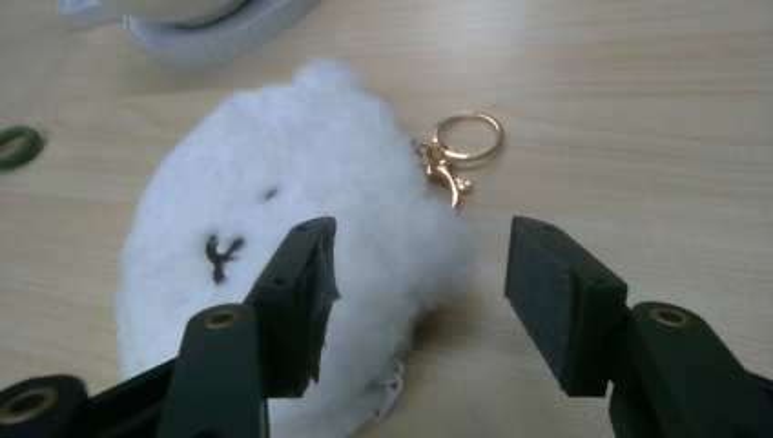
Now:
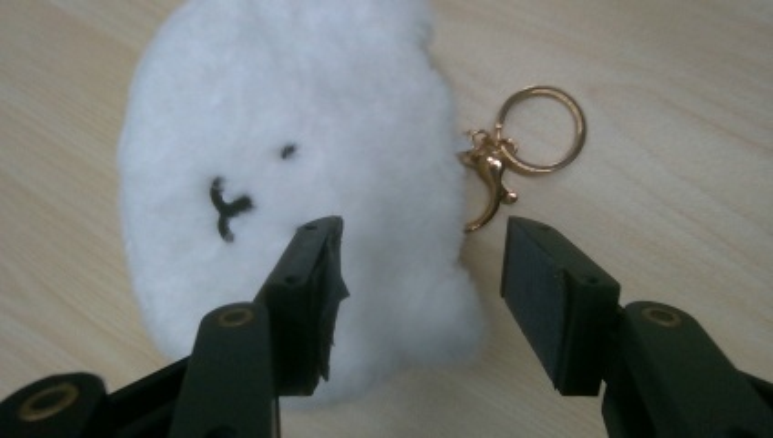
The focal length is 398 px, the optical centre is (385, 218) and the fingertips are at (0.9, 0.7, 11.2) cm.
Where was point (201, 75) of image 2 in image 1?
[198, 165]
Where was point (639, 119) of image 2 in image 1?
[542, 110]
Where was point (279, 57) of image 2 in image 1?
[256, 130]
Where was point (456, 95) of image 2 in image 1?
[398, 117]
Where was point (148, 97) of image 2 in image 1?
[154, 196]
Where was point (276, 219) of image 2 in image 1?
[265, 246]
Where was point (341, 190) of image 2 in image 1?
[321, 202]
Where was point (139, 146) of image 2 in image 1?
[142, 231]
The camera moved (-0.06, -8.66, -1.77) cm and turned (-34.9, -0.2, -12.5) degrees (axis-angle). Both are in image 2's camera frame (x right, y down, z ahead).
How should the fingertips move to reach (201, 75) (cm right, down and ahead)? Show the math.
In image 1: (198, 165)
Lens distortion: small
Corrected for the turn = (198, 165) rotated by (34.9, 0.2, 12.5) degrees = (182, -209)
Disparity in y = -209 - 75 = -284 px
Pixels from centre = -209 - 218 = -427 px
Depth = (focal length × move down - pixels from centre × move ahead) / disparity = (398 × (-8.66) - (-427) × (-1.77)) / (-284) = (-3446.68 - 755.79) / (-284) = -4202.47 / (-284) = 14.8 cm
Right of the camera = (x - centre x) × depth / focal length = (201 - 385) × 14.8 / 398 = -6.8 cm
Down from the camera = (y - centre y) × depth / focal length = (75 - 218) × 14.8 / 398 = -5.3 cm
From the fingertips = (right, down, depth) - fingertips = (-6.8, -5.3, 14.8) - (0.9, 0.7, 11.2) = (-7.7, -6.0, 3.6) cm
Is that point where the fingertips would close? no
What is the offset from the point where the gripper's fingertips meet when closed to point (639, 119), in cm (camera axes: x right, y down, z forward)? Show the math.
In image 1: (542, 110)
Lens distortion: small
Corrected for the turn = (542, 110) rotated by (34.9, 0.2, 12.5) degrees = (678, -187)
Disparity in y = -187 - 119 = -306 px
Pixels from centre = -187 - 218 = -405 px
Depth = (focal length × move down - pixels from centre × move ahead) / disparity = (398 × (-8.66) - (-405) × (-1.77)) / (-306) = (-3446.68 - 716.85) / (-306) = -4163.53 / (-306) = 13.6 cm
Right of the camera = (x - centre x) × depth / focal length = (639 - 385) × 13.6 / 398 = 8.7 cm
Down from the camera = (y - centre y) × depth / focal length = (119 - 218) × 13.6 / 398 = -3.4 cm
From the fingertips = (right, down, depth) - fingertips = (8.7, -3.4, 13.6) - (0.9, 0.7, 11.2) = (7.8, -4.1, 2.4) cm
Is that point where the fingertips would close? no
